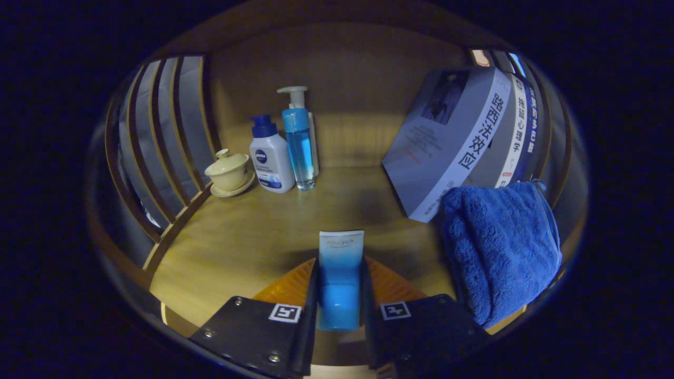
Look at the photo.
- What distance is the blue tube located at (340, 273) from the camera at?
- Looks like 12.2 centimeters.
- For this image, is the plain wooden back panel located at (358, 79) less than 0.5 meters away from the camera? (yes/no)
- Yes.
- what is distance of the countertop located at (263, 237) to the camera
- About 19.4 centimeters.
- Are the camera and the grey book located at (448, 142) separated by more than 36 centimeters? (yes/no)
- No.
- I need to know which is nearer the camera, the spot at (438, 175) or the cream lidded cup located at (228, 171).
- The nearer one is the spot at (438, 175).
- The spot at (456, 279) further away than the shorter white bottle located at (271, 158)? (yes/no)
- No.
